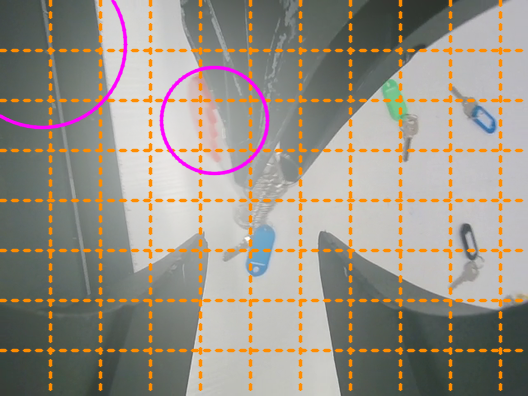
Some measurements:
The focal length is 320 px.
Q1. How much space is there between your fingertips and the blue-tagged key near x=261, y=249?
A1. 14.7 cm.

